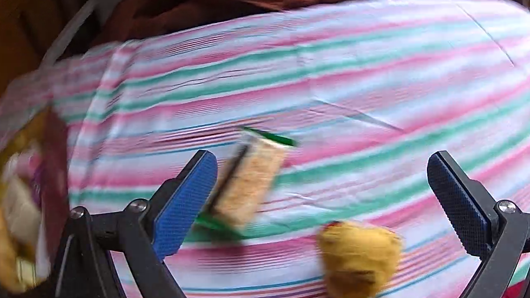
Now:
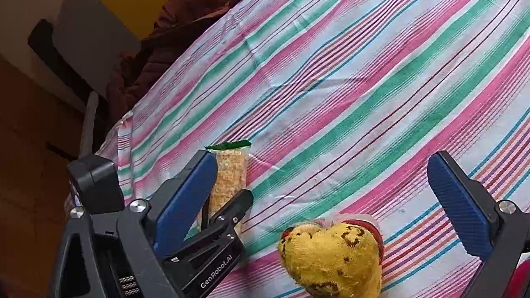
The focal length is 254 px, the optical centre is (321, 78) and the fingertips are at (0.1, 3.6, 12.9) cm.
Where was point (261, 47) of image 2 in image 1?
[313, 62]
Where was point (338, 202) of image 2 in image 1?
[352, 217]
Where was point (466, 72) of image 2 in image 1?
[472, 155]
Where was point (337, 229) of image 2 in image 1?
[379, 230]
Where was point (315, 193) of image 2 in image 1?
[332, 202]
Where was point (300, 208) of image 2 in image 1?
[315, 211]
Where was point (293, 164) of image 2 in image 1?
[319, 171]
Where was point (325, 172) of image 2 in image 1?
[348, 189]
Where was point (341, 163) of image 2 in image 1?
[364, 187]
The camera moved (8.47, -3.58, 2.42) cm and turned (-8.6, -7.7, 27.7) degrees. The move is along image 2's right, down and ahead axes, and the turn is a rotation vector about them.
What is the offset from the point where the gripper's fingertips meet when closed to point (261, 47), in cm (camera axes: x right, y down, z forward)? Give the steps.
In image 1: (313, 62)
Lens distortion: small
Corrected for the turn = (313, 62) rotated by (8.6, 7.7, -27.7) degrees = (330, 22)
Parallax in x = 330 − 261 = 69 px
Pixels from centre = 330 − 321 = 9 px
Depth = (focal length × move right − pixels from centre × move ahead) ÷ parallax = (254 × 8.47 − 9 × 2.42) ÷ 69 = (2151.38 − 21.78) ÷ 69 = 2129.6 ÷ 69 = 30.9 cm
Right of the camera ≈ -7.5 cm
Down from the camera ≈ -3.8 cm
Offset = (right, down, depth) − fingertips = (-7.5, -3.8, 30.9) − (0.1, 3.6, 12.9) = (-7.6, -7.4, 18.0) cm
Between the fingers? no
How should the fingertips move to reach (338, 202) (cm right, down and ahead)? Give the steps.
In image 1: (352, 217)
Lens distortion: too large to triangulate
Depth by eye ≈ 17.5 cm
Right of the camera ≈ 1.3 cm
Down from the camera ≈ 9.5 cm
Offset = (right, down, depth) − fingertips = (1.3, 9.5, 17.5) − (0.1, 3.6, 12.9) = (1.2, 5.9, 4.6) cm
Between the fingers? no
